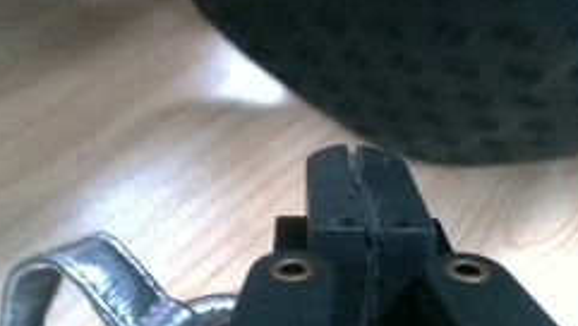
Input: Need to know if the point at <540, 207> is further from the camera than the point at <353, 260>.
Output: yes
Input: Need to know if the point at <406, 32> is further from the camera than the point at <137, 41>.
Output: no
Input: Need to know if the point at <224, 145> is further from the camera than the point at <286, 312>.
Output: yes
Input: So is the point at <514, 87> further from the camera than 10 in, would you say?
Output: no
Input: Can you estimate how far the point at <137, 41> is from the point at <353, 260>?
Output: 4 in
